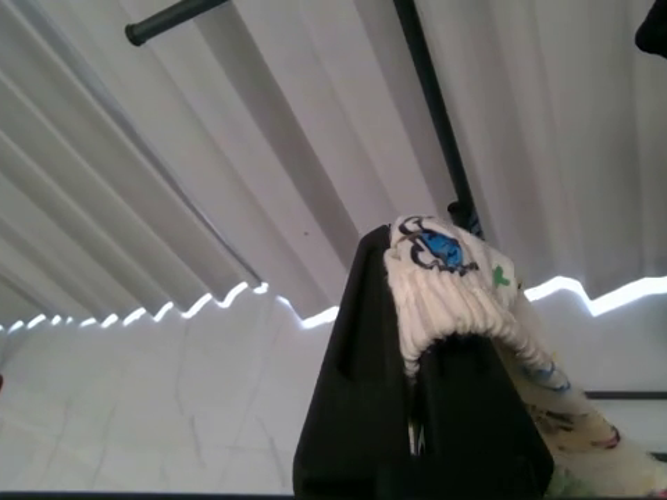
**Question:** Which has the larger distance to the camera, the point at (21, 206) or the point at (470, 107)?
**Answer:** The point at (21, 206) sits farther back.

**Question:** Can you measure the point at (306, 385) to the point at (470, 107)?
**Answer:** I'd say 37.1 inches.

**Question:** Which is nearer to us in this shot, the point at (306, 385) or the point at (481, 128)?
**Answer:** The point at (481, 128) is closer.

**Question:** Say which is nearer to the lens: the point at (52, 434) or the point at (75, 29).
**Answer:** Going with the point at (75, 29).

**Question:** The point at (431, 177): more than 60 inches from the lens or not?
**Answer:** no

